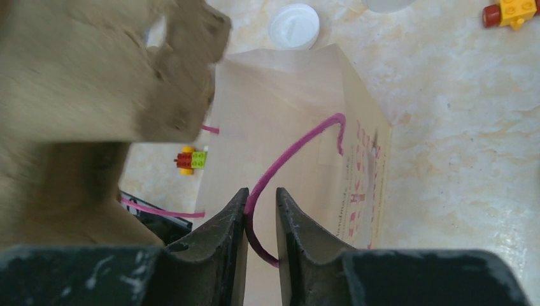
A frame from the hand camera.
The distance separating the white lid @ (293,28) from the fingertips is forty-three centimetres.
